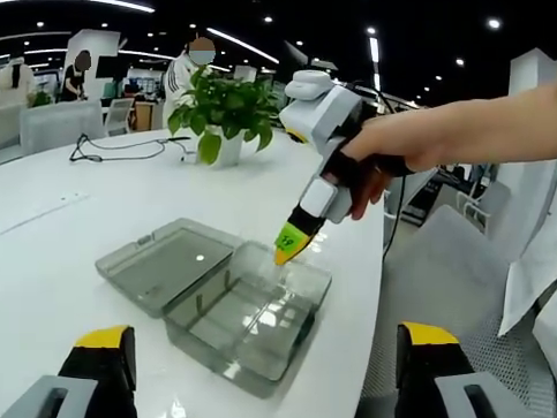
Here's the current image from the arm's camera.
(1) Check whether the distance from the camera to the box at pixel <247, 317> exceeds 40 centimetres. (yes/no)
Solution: no
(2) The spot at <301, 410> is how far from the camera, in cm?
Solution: Depth: 15.7 centimetres.
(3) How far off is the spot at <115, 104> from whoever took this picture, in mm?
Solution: Depth: 2060 millimetres.
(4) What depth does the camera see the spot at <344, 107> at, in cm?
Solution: 20.6 centimetres.
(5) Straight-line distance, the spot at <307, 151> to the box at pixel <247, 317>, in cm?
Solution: Close to 119.9 centimetres.
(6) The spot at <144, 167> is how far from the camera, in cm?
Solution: Maybe 61.1 centimetres.
